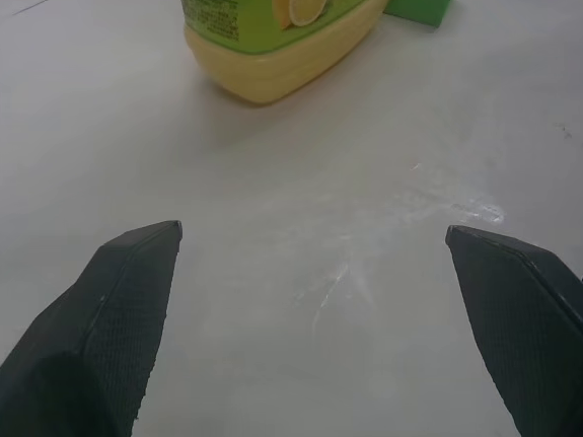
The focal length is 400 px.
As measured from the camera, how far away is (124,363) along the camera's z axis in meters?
0.068

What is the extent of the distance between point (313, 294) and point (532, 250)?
111mm

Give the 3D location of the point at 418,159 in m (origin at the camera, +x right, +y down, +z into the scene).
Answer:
(0.072, -0.033, 0.227)

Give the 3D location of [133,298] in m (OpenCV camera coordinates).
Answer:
(-0.028, 0.014, 0.071)

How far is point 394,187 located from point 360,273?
5.7 cm

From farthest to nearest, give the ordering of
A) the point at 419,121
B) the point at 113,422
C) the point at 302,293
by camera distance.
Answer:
the point at 419,121 → the point at 302,293 → the point at 113,422

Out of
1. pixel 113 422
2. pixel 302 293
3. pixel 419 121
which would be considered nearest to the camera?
pixel 113 422

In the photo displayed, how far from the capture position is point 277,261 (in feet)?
0.610

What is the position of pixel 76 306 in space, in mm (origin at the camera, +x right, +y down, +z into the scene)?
(-33, 14, 61)

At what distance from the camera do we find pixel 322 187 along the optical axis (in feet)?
0.700

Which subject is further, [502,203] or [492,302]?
[502,203]

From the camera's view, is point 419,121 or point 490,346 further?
point 419,121

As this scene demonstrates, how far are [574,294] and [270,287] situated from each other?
127 mm

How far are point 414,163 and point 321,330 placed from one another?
0.367 ft

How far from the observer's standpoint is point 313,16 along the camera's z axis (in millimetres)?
199

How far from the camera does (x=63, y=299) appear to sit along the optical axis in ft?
0.205

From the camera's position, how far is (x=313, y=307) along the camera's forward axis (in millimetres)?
172

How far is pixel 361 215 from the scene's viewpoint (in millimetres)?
203

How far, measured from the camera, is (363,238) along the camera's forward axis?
0.639 ft

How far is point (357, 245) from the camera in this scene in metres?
0.192

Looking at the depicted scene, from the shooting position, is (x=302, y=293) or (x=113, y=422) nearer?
(x=113, y=422)

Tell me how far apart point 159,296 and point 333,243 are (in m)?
0.117

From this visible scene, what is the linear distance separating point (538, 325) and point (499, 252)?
0.67 inches
